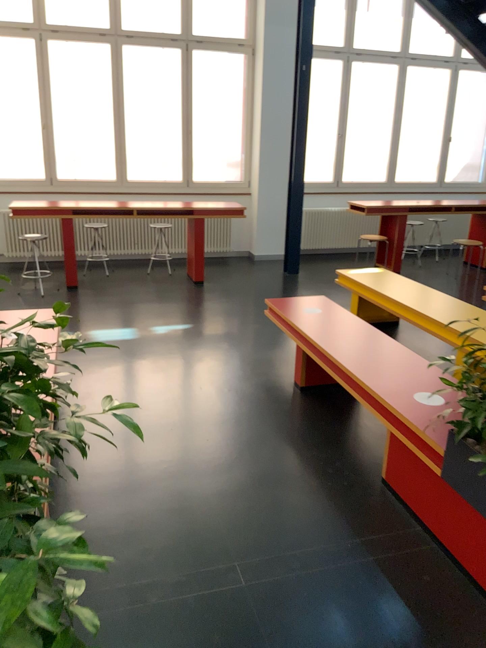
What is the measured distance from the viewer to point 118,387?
3658 millimetres

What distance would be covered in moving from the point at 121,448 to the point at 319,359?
1204 mm

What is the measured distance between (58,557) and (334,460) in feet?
7.02

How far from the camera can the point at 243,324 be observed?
16.0 ft

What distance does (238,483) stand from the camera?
2.64m

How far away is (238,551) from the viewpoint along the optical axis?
7.21ft

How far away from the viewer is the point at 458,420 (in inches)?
79.8

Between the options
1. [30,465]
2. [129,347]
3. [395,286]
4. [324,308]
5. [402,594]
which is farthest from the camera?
[395,286]

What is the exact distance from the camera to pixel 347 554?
2215mm

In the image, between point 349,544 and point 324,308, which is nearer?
point 349,544

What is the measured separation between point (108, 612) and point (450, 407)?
1.44m

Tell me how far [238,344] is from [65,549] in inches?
135

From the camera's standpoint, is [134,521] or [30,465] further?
[134,521]

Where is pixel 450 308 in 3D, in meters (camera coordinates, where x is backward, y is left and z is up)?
(-3.96, -1.52, 0.06)

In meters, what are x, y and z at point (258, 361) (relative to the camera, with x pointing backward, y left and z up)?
(-4.09, -0.12, -0.34)

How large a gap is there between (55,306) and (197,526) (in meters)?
1.28

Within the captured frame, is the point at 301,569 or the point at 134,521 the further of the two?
the point at 134,521

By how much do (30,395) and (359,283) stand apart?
3944mm

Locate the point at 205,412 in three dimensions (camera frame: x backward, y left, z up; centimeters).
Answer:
(-331, 23, -58)

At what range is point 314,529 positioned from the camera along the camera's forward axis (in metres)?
2.35

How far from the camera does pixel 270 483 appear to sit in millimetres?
2650

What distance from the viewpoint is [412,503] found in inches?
95.5

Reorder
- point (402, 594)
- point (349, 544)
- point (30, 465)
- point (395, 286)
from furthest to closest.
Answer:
point (395, 286), point (349, 544), point (402, 594), point (30, 465)
